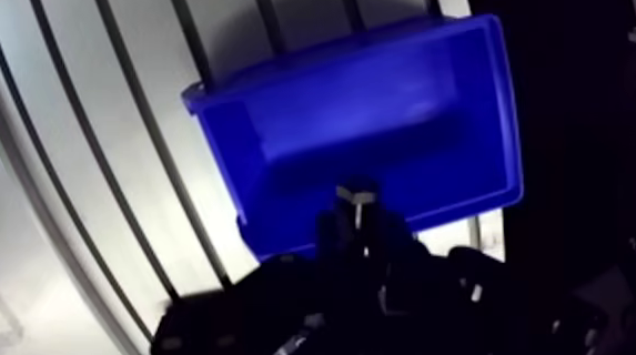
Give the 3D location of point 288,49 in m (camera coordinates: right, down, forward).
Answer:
(-0.018, -0.079, 0.256)

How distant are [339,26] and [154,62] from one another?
12.0 cm

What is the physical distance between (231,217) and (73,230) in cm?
13.8

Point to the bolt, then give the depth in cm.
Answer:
(355,196), 16.6 cm

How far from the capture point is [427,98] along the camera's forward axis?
0.876 feet

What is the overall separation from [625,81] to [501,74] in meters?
1.446

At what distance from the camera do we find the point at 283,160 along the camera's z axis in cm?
28.3

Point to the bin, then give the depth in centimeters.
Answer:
(391, 105), 26.9 centimeters

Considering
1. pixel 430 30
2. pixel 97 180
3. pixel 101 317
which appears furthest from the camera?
pixel 101 317

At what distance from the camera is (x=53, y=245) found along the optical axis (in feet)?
0.986

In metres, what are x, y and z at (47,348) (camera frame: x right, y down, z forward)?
(-0.282, 0.184, 0.356)

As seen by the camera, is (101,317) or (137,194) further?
(101,317)

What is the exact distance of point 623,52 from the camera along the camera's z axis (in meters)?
1.155

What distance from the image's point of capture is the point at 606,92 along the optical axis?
1.204 m

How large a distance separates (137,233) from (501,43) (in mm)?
284

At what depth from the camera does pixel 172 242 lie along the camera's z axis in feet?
1.020

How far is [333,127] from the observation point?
0.899ft

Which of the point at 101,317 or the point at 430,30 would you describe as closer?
the point at 430,30

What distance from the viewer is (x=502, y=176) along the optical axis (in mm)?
225
